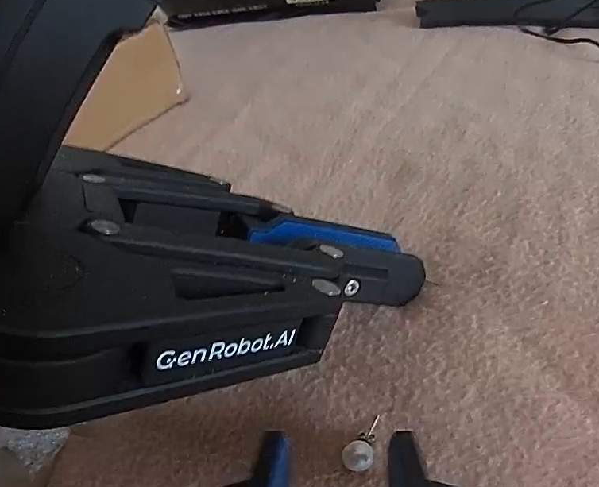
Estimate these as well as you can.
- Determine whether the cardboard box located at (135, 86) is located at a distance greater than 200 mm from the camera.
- Yes.
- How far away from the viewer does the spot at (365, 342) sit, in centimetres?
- About 15.5 cm.
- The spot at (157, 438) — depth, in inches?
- The spot at (157, 438) sits about 5.7 in away.
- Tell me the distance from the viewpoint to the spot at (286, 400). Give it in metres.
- Close to 0.146 m.
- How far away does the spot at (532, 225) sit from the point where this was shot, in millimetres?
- It's 177 mm away.
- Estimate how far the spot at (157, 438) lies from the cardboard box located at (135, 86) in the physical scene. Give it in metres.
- Approximately 0.240 m.
